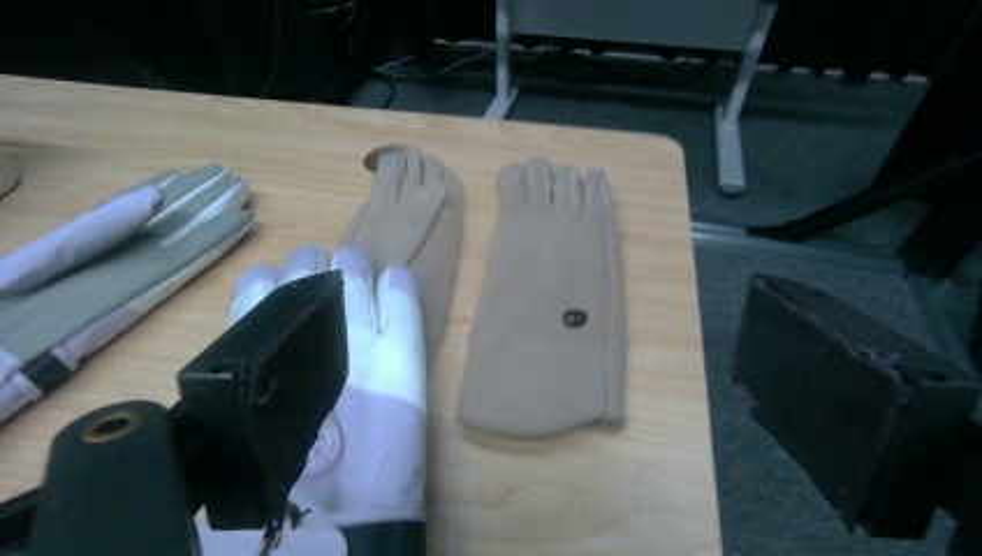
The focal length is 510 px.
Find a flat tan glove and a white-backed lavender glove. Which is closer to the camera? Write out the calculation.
Flat tan glove: at (557, 313), depth ≈ 30.1 cm
White-backed lavender glove: at (371, 383), depth ≈ 23.7 cm
Comparison: 23.7 < 30.1
Closer: white-backed lavender glove
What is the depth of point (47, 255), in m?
0.29
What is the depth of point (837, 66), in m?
1.99
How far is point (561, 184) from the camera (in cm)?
38.0
